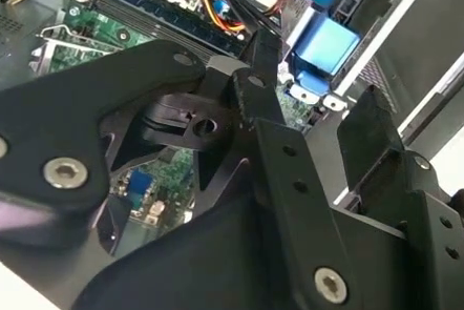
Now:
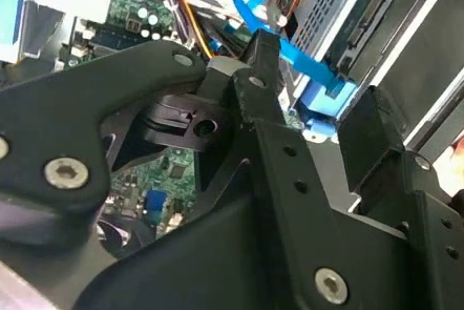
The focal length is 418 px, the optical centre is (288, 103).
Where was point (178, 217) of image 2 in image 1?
[161, 205]
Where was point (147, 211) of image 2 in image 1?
[128, 193]
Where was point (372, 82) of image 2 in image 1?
[375, 41]
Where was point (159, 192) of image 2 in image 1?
[144, 176]
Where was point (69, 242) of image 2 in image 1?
on the gripper
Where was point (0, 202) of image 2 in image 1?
on the gripper
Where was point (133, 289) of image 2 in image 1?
on the gripper
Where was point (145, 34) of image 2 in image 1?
out of view
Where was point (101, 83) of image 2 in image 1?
on the gripper
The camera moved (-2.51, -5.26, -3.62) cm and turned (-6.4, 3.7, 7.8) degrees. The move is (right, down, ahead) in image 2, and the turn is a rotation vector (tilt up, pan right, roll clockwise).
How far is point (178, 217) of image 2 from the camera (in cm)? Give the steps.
In image 1: (161, 205)
Lens distortion: small
Corrected for the turn = (161, 205) rotated by (6.4, -3.7, -7.8) degrees = (146, 176)
Parallax in y = 176 - 217 = -41 px
Pixels from centre = 176 - 103 = 73 px
Depth = (focal length * move down - pixels from centre * move ahead) / parallax = (418 * (-5.26) - 73 * (-3.62)) / (-41) = (-2198.68 - (-264.26)) / (-41) = -1934.42 / (-41) = 47.2 cm
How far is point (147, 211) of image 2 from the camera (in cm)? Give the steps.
In image 1: (128, 193)
Lens distortion: small
Corrected for the turn = (128, 193) rotated by (6.4, -3.7, -7.8) degrees = (111, 170)
Parallax in y = 170 - 211 = -41 px
Pixels from centre = 170 - 103 = 67 px
Depth = (focal length * move down - pixels from centre * move ahead) / parallax = (418 * (-5.26) - 67 * (-3.62)) / (-41) = (-2198.68 - (-242.54)) / (-41) = -1956.14 / (-41) = 47.7 cm
